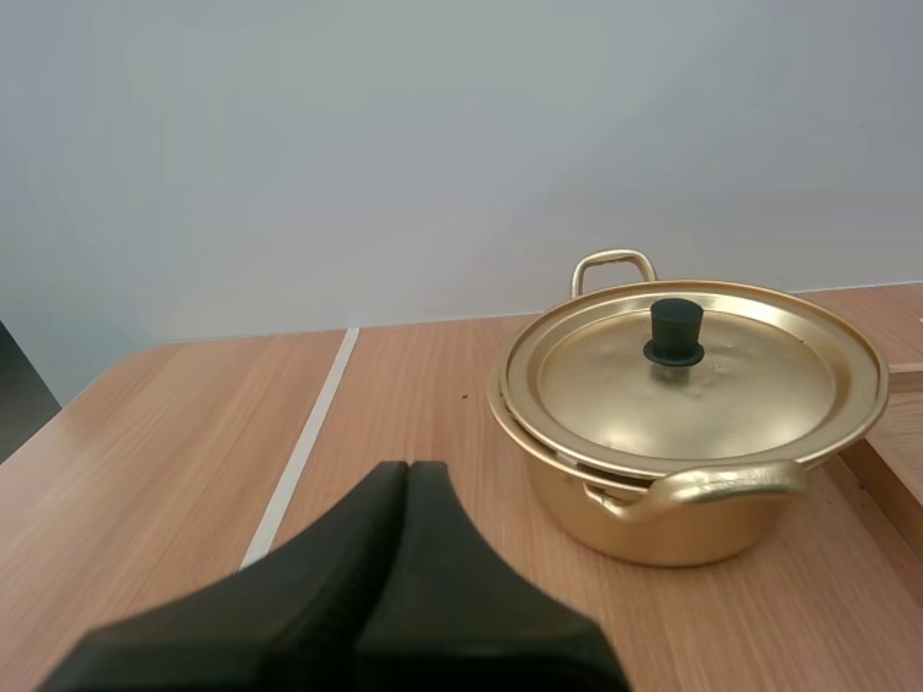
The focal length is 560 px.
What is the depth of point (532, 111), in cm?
39.9
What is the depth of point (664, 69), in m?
0.380
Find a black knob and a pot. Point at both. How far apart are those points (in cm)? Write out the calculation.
Black knob: at (674, 329), depth ≈ 25.4 cm
Pot: at (678, 434), depth ≈ 22.5 cm
Difference in the image plane ≈ 4.4 cm
Depth difference = 25.4 - 22.5 = 2.9 cm
Distance = √(difference in the image plane² + depth difference²) = √(4.4² + 2.9²) = 5.3 cm
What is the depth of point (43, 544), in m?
0.313
